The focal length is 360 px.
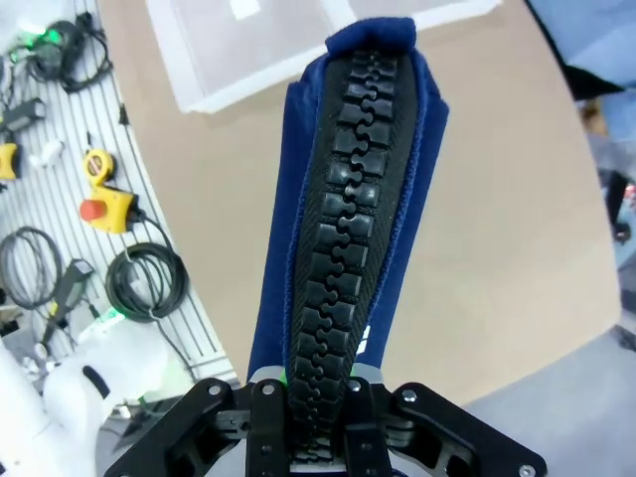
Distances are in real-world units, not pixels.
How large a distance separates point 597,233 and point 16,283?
117.2cm

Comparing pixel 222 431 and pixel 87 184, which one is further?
pixel 87 184

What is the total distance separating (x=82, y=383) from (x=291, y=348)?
49.0 cm

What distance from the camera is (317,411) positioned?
106mm

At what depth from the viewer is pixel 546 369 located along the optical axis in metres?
1.353

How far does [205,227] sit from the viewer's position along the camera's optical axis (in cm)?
46.2

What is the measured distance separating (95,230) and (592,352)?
195.4 centimetres

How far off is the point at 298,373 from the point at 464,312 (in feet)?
1.318

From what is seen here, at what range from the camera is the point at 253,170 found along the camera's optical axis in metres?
0.446

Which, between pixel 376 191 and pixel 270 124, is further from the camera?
pixel 270 124

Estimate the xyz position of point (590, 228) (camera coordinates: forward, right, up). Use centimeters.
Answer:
(41.2, 38.9, 2.5)

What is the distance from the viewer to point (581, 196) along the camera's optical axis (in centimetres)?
40.7

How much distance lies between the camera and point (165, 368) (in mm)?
627

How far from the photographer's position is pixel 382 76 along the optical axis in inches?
3.61

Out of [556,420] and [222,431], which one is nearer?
[222,431]

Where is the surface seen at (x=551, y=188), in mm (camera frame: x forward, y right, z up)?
(411, 312, 76)

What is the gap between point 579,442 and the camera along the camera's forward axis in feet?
4.540
